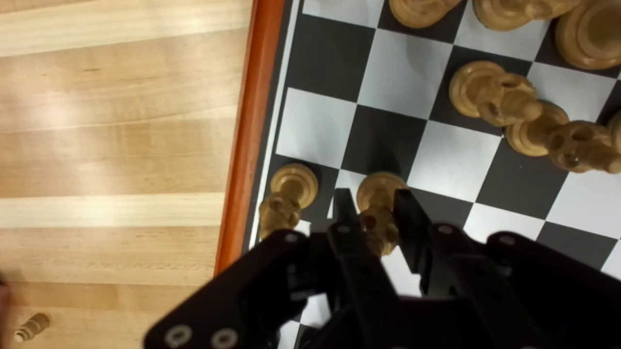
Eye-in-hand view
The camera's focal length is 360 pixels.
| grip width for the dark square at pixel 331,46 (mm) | 42 |
